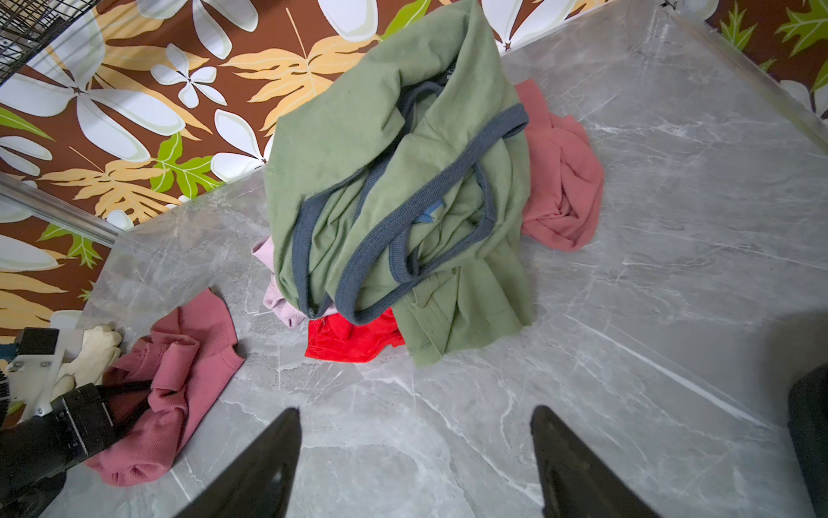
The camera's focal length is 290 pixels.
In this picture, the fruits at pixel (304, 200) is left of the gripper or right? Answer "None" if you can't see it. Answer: None
Any cloth in view? (Y/N) Answer: Y
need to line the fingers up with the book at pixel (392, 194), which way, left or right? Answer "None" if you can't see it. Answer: None
